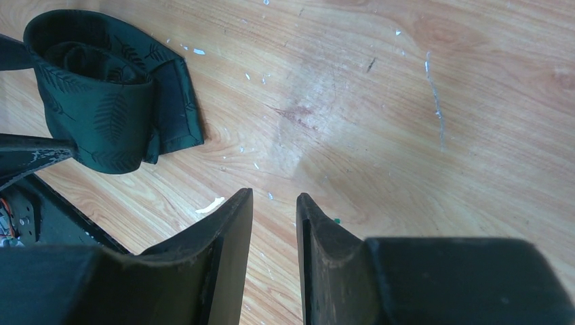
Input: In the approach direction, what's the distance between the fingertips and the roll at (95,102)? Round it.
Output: Something like 5 centimetres.
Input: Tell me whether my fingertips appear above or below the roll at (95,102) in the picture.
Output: In the picture, the fingertips are below the roll at (95,102).
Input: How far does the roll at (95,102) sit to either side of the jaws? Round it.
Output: 10 centimetres to the left, approximately.
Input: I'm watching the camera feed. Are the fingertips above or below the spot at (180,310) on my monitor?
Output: The fingertips appear above the spot at (180,310) in the shot.
